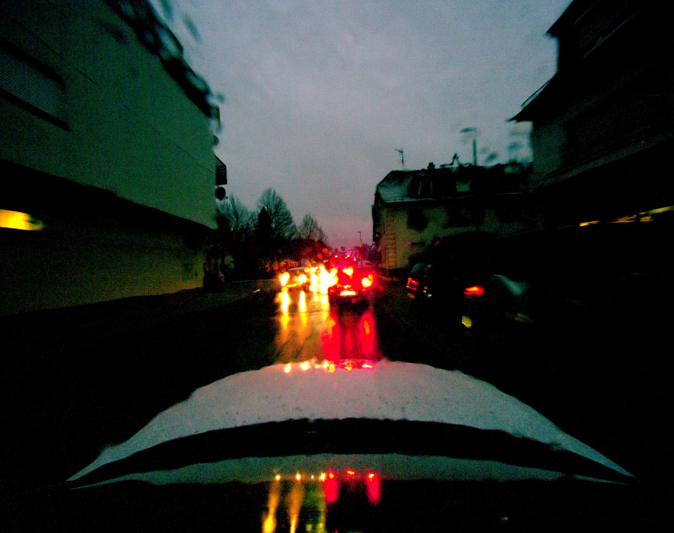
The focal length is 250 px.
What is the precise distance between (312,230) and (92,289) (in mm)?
46982

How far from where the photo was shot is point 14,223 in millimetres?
5904

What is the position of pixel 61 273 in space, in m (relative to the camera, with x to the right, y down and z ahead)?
(-7.55, 0.22, 6.79)

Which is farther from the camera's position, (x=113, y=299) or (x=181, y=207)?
(x=181, y=207)

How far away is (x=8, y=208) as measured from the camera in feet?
19.1

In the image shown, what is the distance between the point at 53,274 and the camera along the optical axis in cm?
662

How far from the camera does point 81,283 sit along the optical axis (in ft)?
24.0

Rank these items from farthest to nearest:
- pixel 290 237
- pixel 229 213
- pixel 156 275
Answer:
pixel 290 237
pixel 229 213
pixel 156 275

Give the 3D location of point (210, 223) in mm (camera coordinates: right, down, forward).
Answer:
(-6893, -2158, 13280)

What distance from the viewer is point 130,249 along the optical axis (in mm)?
9062

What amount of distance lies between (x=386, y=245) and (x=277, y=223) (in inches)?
648

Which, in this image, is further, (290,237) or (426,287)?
(290,237)

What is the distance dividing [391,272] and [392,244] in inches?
119

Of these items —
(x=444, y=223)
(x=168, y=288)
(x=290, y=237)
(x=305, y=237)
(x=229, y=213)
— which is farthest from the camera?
(x=305, y=237)

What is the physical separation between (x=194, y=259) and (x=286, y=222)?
2090 centimetres

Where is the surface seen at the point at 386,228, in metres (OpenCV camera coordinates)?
(3.96, -3.18, 22.24)

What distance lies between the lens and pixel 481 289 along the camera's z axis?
2.78 meters

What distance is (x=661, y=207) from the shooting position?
6.65 m

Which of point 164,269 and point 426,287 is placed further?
point 164,269

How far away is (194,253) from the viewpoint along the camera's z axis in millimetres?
13071

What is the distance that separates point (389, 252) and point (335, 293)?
41.9 feet

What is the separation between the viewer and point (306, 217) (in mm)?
53025

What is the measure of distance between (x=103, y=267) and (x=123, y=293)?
1.11 meters
